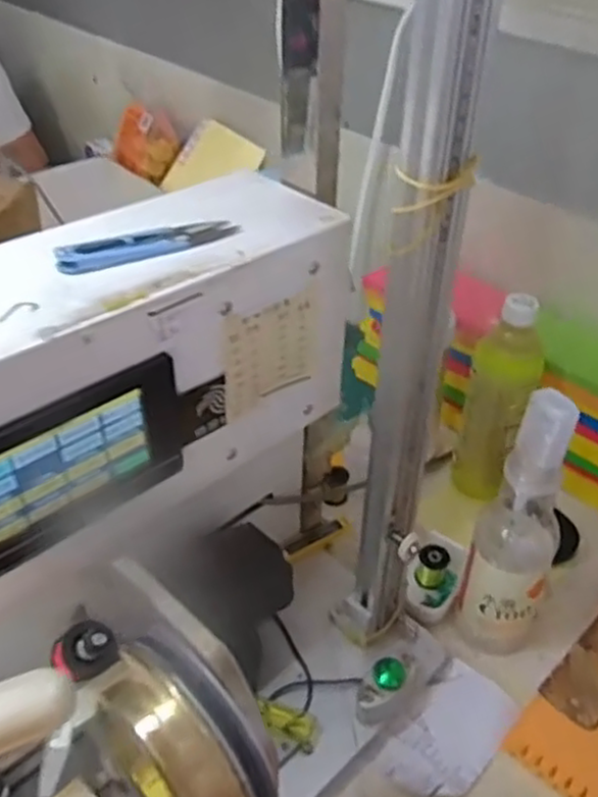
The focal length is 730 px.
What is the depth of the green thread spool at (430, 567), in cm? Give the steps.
Edge pixels: (432, 544), (432, 590)
Physical span ≈ 4.0 cm
Span in the image = 590 - 544 = 46 px
Distance from the camera = focal length · physical span / span in the image = 730 · 4.0 / 46 = 63.5 cm
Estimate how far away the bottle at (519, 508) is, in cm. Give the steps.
Edge pixels: (554, 389), (490, 652)
Physical span ≈ 20.6 cm
Span in the image = √((554 - 490)² + (652 - 389)²) = 271 px
Distance from the camera = focal length · physical span / span in the image = 730 · 20.6 / 271 = 55.5 cm
